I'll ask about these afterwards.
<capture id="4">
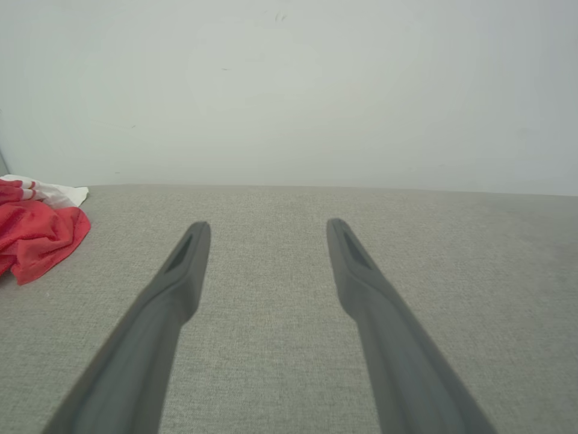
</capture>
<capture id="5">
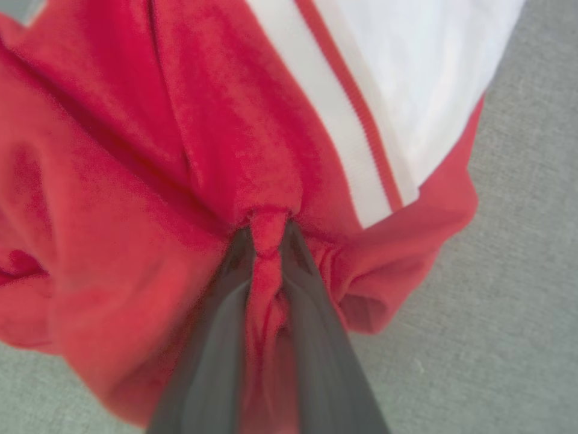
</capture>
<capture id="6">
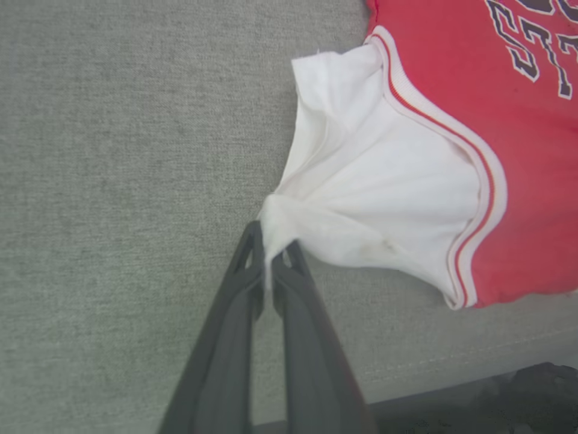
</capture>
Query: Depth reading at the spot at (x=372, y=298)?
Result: That's 142 mm.
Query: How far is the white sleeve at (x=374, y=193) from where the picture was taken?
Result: Somewhere near 139 mm.
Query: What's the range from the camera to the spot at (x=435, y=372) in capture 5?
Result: Its depth is about 118 mm.
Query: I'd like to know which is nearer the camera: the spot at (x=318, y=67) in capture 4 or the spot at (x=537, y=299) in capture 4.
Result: The spot at (x=537, y=299) in capture 4 is closer.
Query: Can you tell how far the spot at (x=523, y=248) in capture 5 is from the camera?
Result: The camera is 115 mm from the spot at (x=523, y=248) in capture 5.
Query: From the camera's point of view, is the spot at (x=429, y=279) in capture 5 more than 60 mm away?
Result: Yes.
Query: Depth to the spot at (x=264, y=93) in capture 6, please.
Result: I'd estimate 145 mm.
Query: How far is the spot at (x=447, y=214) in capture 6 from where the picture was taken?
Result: Close to 149 mm.
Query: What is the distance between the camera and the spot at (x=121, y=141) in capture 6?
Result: 127 mm, roughly.
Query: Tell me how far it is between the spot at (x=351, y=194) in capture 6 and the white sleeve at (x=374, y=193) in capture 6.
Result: I'd say 12 mm.
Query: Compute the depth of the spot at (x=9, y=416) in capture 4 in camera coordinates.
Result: Around 174 mm.
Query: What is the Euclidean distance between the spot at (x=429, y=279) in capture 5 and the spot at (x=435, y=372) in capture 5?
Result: Just about 38 mm.
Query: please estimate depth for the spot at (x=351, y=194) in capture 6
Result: The spot at (x=351, y=194) in capture 6 sits about 136 mm away.
